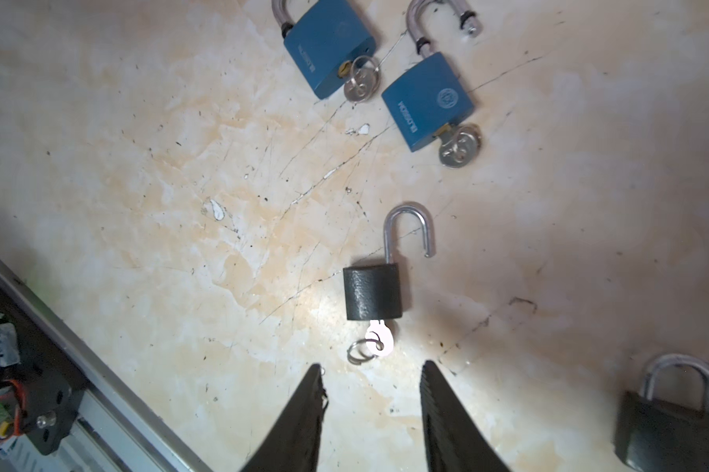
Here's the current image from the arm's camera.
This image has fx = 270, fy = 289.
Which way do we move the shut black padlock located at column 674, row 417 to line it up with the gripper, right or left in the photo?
left

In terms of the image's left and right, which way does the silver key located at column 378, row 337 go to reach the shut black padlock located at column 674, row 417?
right

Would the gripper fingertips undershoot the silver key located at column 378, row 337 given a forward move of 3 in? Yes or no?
no

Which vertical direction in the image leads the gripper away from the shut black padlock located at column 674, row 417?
up

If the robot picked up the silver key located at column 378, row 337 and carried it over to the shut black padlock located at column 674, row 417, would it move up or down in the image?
down

